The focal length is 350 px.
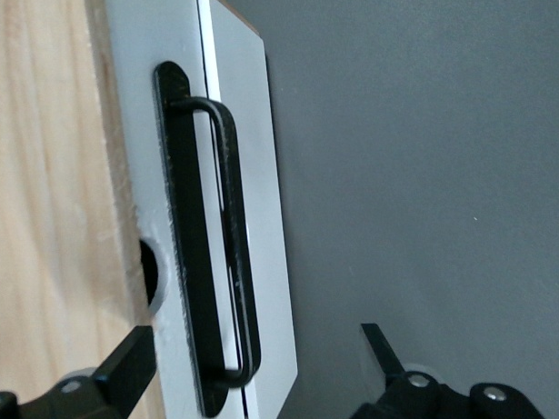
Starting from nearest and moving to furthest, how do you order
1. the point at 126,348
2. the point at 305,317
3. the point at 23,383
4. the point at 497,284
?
the point at 126,348 < the point at 23,383 < the point at 497,284 < the point at 305,317

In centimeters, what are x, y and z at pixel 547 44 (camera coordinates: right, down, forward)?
(20.2, -12.5, 26.5)

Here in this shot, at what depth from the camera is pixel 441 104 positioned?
294 millimetres

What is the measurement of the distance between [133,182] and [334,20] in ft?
0.80

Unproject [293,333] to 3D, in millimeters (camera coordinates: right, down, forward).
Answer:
(14, 125, 354)

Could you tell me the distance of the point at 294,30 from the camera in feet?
1.06

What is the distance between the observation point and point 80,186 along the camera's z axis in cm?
15.4

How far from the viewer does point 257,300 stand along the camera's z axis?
0.27 m

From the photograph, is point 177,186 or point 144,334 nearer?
point 144,334

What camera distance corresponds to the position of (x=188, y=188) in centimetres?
19.7

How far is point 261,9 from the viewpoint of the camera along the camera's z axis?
0.33 metres

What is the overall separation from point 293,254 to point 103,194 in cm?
22.7

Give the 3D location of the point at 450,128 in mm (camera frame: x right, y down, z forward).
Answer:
(143, -68, 294)

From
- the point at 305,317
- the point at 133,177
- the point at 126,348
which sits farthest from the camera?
the point at 305,317

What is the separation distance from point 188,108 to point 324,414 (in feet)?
1.11

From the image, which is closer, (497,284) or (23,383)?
(23,383)

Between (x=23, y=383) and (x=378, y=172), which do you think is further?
(x=378, y=172)

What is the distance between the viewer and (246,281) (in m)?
0.20

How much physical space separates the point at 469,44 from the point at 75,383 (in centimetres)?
33.3

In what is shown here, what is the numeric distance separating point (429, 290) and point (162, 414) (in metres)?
0.24

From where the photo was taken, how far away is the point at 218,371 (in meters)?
0.21

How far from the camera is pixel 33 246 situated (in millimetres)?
169
